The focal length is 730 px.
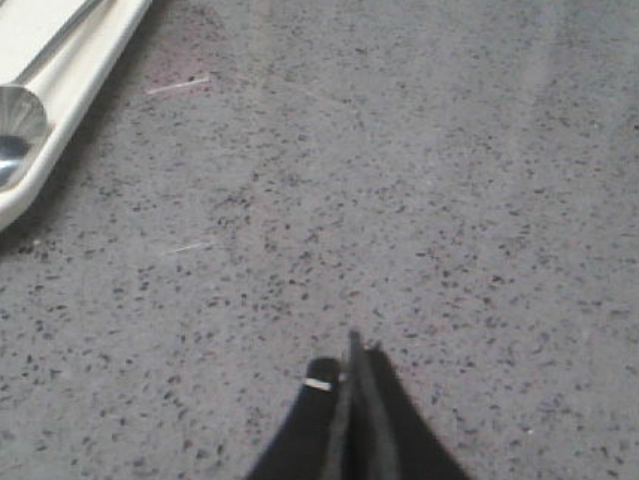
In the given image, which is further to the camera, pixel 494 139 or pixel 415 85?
pixel 415 85

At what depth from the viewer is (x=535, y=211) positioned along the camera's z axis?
24.2 centimetres

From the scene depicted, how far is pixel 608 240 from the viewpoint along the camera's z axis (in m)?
0.23

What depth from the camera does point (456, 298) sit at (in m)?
0.21

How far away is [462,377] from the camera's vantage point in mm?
183

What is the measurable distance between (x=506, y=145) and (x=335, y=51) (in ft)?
0.33

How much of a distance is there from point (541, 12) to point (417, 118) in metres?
0.15

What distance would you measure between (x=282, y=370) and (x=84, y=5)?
23.4 centimetres

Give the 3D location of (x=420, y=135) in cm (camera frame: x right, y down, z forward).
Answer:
(3.8, -4.0, 27.8)

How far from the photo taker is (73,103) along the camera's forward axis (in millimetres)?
252

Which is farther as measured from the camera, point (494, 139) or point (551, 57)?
point (551, 57)

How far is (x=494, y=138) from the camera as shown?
0.28 m

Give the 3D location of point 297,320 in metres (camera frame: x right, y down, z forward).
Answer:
(-0.006, 0.021, 0.196)

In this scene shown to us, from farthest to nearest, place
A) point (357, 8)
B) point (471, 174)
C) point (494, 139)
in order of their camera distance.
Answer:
point (357, 8), point (494, 139), point (471, 174)

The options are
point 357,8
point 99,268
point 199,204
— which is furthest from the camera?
point 357,8

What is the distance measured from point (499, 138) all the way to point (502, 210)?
0.158 feet

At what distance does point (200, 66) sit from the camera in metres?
0.31

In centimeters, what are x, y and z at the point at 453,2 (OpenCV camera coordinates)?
(7.4, -13.1, 39.9)

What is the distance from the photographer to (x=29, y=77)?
28.8 cm

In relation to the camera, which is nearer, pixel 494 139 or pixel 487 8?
pixel 494 139

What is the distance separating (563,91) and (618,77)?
3.7cm

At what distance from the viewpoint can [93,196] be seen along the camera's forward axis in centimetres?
23.4

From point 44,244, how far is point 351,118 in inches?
4.95
